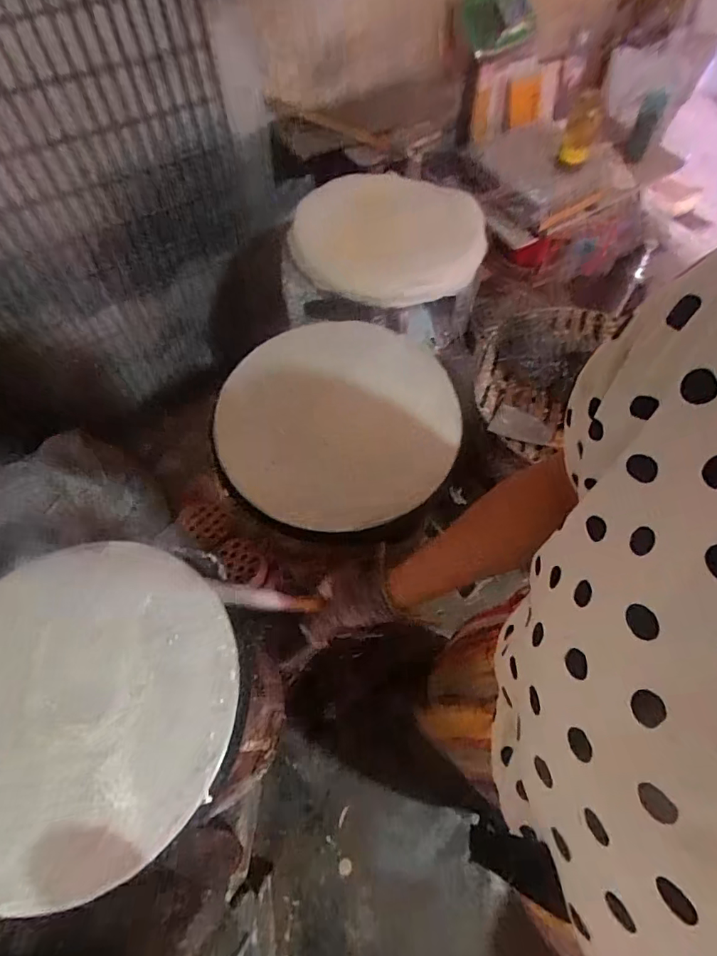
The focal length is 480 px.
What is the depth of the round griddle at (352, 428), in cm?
76.8
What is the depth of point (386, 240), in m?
0.914
